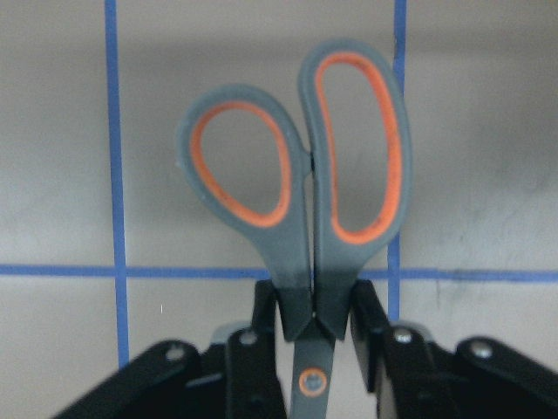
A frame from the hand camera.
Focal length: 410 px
Relative to the camera, the spot at pixel (437,31) sits at a depth of 299 mm.
Seen from the camera, the spot at pixel (466,321) lies at a depth of 322 mm.
The Euclidean distance from the spot at pixel (177,332) to the spot at pixel (12,346) measures 143 mm.
The distance from the camera to the spot at pixel (154,397) is 95 mm.
The depth of the spot at pixel (387,208) is 144 mm.
The depth at the spot at pixel (12,346) is 342 mm.
The photo places the spot at pixel (481,230) at a depth of 314 mm.
